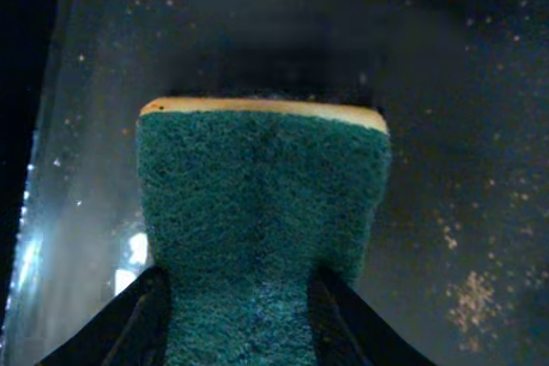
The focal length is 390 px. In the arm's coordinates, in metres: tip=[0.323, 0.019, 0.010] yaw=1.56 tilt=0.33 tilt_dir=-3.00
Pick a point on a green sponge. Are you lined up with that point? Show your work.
Green sponge: at (263, 181)
Spot straight below the gripper: (234, 284)
Error right in the image ≈ 0.007 m
Error up in the image ≈ 0.027 m
Image right, in the arm's axes = (cos(yaw), sin(yaw)) = (cos(1.56), sin(1.56)) = (0.011, 1.000)
Image up, in the arm's axes = (-sin(yaw), cos(yaw)) = (-1.000, 0.011)
Move = error right × image right + error up × image up = 0.007 × (0.011, 1.000) + 0.027 × (-1.000, 0.011) = (-0.027, 0.007) m
Goal = tip + move = (0.323, 0.019) + (-0.027, 0.007) = (0.296, 0.026) m
Distance to move = √((-0.027)² + 0.007²) = 0.028 m
Lined up (within 0.02 m)? 0.028 ≥ 0.02, so no
